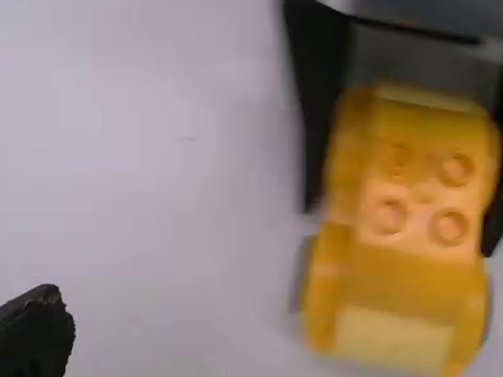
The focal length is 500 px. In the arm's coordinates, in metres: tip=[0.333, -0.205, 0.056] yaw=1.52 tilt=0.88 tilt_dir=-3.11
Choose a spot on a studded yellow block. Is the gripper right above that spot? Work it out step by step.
Studded yellow block: pixel (394, 299)
Where the gripper would land: (328, 330)
Error right in the image ≈ 0.020 m
Error up in the image ≈ 0.008 m
Image right, in the arm's axes = (cos(yaw), sin(yaw)) = (cos(1.52), sin(1.52)) = (0.051, 0.999)
Image up, in the arm's axes = (-sin(yaw), cos(yaw)) = (-0.999, 0.051)
Move = error right × image right + error up × image up = 0.020 × (0.051, 0.999) + 0.008 × (-0.999, 0.051) = (-0.007, 0.020) m
Target = tip + move = (0.333, -0.205) + (-0.007, 0.020) = (0.326, -0.185) m
Length of the move = √((-0.007)² + 0.020²) = 0.021 m
Lined up (within 0.02 m)? 0.021 ≥ 0.02, so no
